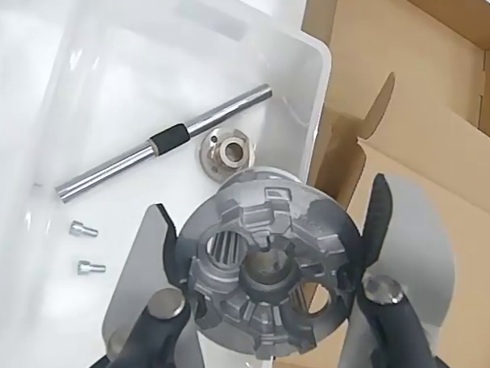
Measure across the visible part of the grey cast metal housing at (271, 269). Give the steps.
Physical span: about 5.3 cm
Opposite edges: (207, 199), (330, 333)
Span in pixels = sqrt((330 - 207)^2 + (333 - 199)^2) = 182 px
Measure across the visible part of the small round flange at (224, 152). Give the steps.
Physical span: about 5.4 cm
Opposite edges: (200, 166), (248, 139)
Span in pixels = sqrt((248 - 200)^2 + (166 - 139)^2) = 55 px
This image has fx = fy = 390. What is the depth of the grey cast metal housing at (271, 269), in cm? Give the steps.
Depth = focal length * physical span / span in pixels = 390 * 5.3 / 182 = 11.4 cm
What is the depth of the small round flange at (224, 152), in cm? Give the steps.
Depth = focal length * physical span / span in pixels = 390 * 5.4 / 55 = 38.3 cm
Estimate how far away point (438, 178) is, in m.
0.387
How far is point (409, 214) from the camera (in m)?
0.102
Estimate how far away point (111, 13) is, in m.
0.357
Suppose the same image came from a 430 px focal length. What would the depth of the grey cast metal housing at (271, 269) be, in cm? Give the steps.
Depth = focal length * physical span / span in pixels = 430 * 5.3 / 182 = 12.5 cm
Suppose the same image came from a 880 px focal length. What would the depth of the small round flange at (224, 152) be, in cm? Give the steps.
Depth = focal length * physical span / span in pixels = 880 * 5.4 / 55 = 86.4 cm
